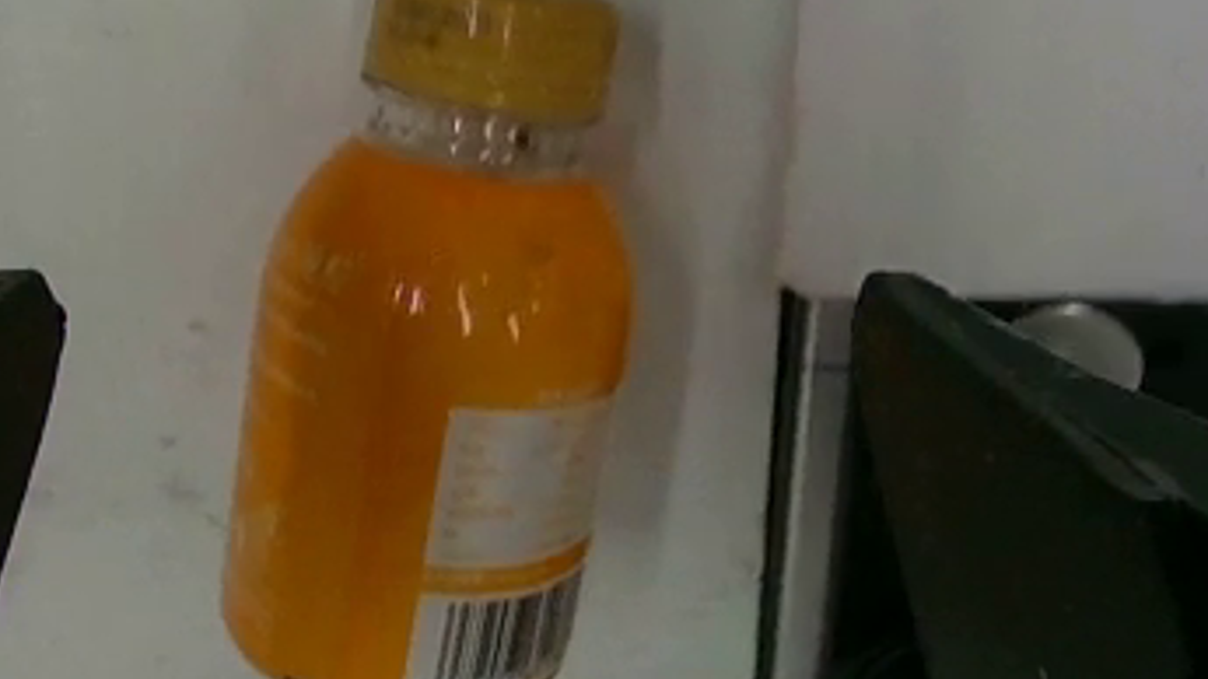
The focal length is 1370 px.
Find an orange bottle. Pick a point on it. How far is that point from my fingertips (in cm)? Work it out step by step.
Where the fingertips would meet: pixel (473, 305), depth ~ 14.9 cm
Orange bottle: pixel (439, 418), depth ~ 20.3 cm
Ahead = object depth - fingertip depth = 20.3 - 14.9 = 5.4 cm
Right of the fingertips ~ -0.7 cm
Down from the fingertips ~ 2.3 cm
Distance = sqrt(ahead**2 + right**2 + down**2) = sqrt(5.4**2 + (-0.7)**2 + 2.3**2) = 5.9 cm
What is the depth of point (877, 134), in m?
0.242
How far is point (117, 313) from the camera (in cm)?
27.8
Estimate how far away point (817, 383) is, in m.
0.267
